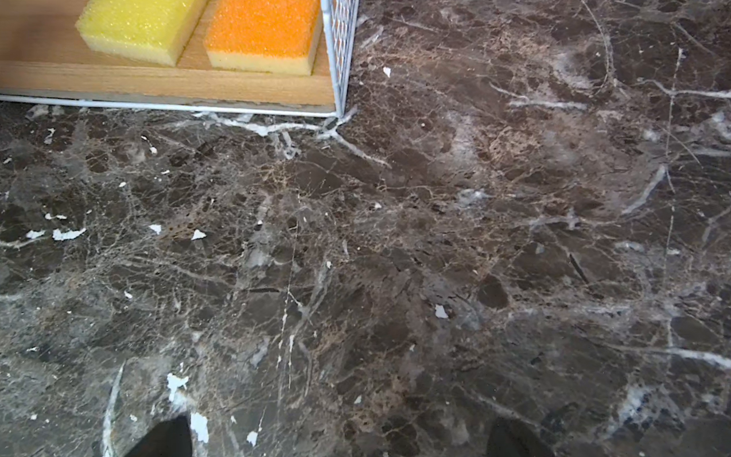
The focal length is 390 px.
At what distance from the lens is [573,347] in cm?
21.1

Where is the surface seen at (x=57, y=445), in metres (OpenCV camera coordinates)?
(-0.162, 0.106, 0.192)

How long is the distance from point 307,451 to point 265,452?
0.02m

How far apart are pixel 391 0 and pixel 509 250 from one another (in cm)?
19.7

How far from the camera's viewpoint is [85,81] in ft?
0.84

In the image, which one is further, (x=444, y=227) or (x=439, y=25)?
(x=439, y=25)

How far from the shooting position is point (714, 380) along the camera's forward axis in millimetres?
206

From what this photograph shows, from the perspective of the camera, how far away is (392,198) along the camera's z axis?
0.786ft

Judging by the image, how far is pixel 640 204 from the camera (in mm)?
238

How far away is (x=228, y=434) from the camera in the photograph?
19.5 centimetres

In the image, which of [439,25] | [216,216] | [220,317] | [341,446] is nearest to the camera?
[341,446]

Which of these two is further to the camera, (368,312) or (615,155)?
(615,155)

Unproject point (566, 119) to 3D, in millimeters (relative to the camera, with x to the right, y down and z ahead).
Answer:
(127, -66, 258)

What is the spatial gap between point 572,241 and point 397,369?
120 millimetres

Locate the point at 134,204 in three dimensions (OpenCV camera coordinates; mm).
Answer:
(-150, -15, 238)

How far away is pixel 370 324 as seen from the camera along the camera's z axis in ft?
0.70

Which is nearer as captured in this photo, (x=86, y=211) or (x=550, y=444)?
(x=550, y=444)

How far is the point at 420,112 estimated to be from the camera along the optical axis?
26.0 centimetres

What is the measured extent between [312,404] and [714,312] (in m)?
0.21

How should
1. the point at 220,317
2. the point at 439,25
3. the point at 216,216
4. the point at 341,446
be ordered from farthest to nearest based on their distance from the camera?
the point at 439,25 → the point at 216,216 → the point at 220,317 → the point at 341,446

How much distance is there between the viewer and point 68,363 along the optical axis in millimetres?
206

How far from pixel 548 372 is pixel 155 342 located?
211 mm

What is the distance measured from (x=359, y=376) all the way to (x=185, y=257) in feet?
0.40
